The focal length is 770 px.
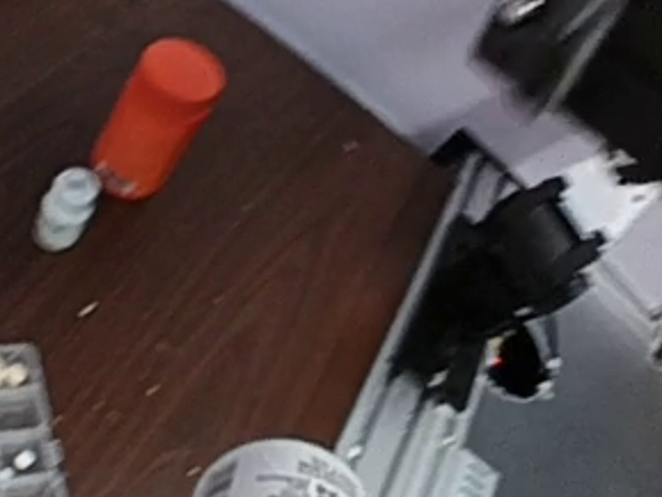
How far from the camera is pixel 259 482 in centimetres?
11.0

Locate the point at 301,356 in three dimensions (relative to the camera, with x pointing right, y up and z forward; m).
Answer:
(-0.020, -0.074, 0.529)

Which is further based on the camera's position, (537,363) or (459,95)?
(459,95)

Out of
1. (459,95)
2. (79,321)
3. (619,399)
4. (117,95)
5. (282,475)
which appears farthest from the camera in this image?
(459,95)

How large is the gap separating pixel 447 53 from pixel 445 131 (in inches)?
3.44

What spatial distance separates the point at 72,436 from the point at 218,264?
16.9 cm

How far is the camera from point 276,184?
606 mm

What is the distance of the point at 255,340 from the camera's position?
0.514m

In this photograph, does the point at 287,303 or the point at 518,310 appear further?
the point at 518,310

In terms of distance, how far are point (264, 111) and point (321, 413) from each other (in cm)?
26.9

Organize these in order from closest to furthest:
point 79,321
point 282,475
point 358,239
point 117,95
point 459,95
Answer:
point 282,475 → point 79,321 → point 117,95 → point 358,239 → point 459,95

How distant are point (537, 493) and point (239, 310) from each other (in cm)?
27.8

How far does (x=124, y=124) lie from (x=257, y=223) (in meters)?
0.140

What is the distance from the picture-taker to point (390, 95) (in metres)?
0.782

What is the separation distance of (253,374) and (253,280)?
0.074m

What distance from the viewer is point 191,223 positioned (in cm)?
53.9

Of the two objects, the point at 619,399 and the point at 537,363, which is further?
the point at 619,399

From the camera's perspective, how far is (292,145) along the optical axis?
64.2 cm

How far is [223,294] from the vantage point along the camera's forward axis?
1.706 feet

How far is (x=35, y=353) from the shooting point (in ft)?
1.379

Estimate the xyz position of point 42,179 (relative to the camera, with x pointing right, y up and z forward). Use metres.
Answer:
(-0.192, 0.047, 0.490)

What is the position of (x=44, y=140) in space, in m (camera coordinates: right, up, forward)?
(-0.198, 0.077, 0.508)

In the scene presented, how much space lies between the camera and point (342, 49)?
769 mm
